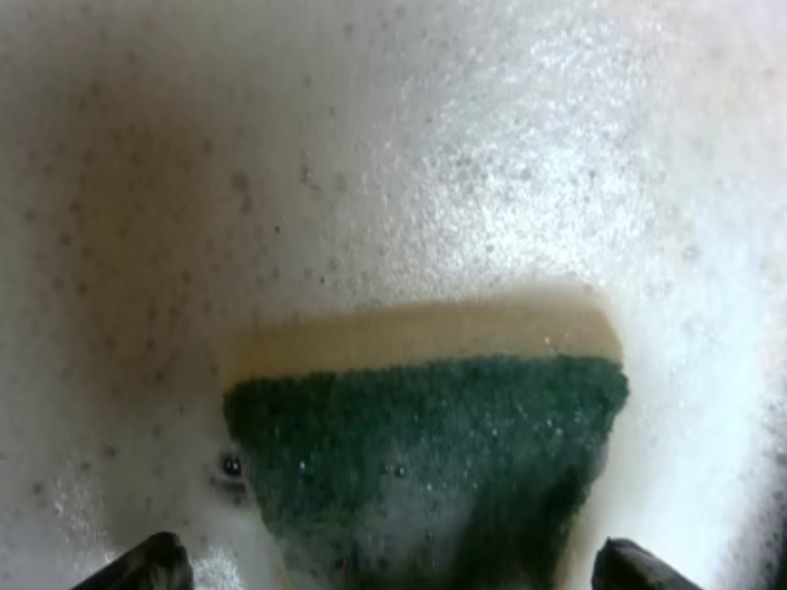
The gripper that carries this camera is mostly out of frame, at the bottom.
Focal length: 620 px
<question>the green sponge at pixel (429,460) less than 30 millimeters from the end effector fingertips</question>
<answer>Yes</answer>
